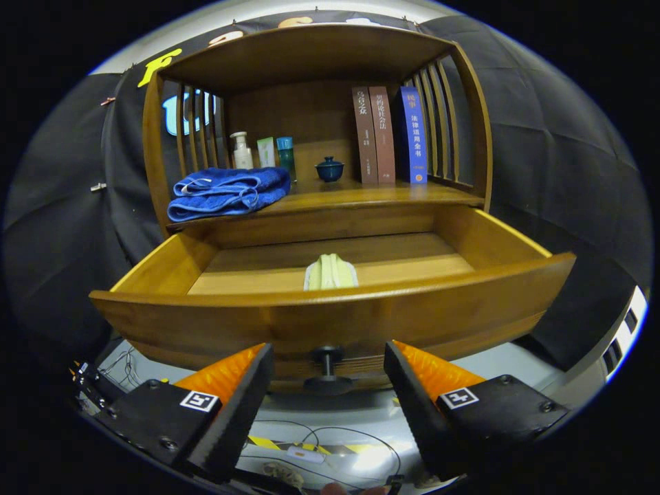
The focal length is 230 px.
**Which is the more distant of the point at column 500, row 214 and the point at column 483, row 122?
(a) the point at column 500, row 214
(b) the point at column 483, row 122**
a

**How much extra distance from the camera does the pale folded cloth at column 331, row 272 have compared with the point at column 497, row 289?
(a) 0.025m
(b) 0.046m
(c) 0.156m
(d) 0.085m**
c

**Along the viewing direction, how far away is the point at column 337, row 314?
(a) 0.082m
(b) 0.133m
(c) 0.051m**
b

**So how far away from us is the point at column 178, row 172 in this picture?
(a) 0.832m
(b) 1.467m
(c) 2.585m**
a

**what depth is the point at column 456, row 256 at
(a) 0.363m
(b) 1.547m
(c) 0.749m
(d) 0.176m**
a

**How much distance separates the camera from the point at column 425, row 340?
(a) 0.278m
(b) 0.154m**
b

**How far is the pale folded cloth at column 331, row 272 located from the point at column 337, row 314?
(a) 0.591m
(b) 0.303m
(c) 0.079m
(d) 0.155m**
d

